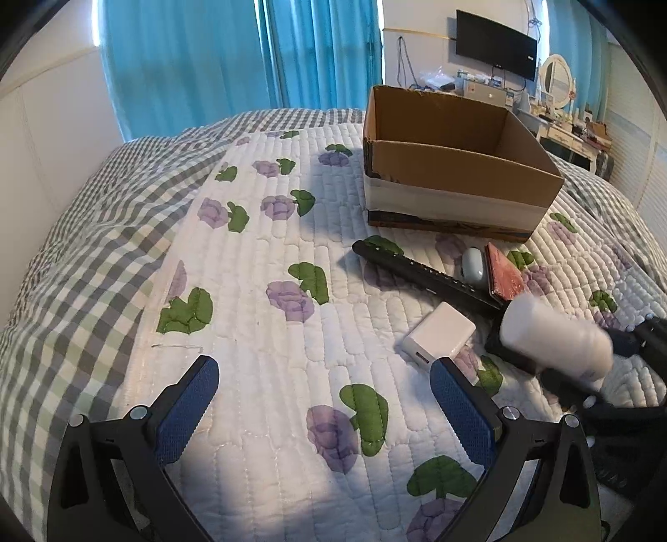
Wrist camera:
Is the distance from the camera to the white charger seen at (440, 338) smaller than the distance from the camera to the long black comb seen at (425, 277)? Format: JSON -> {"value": true}
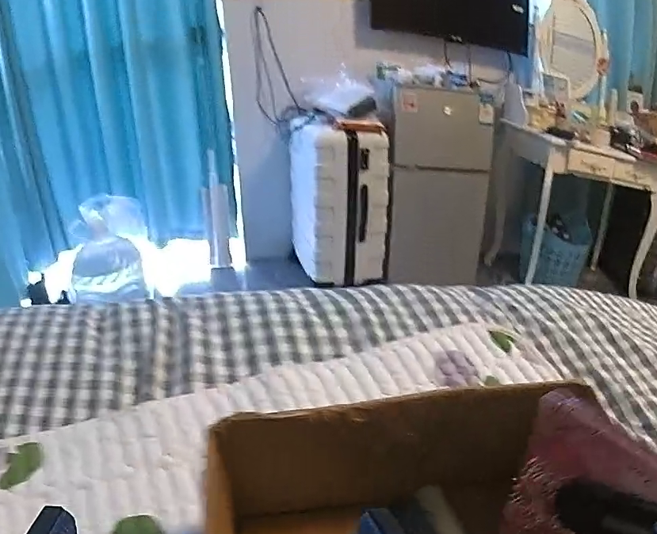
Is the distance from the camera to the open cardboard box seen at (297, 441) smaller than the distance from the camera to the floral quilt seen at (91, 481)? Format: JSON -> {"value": true}
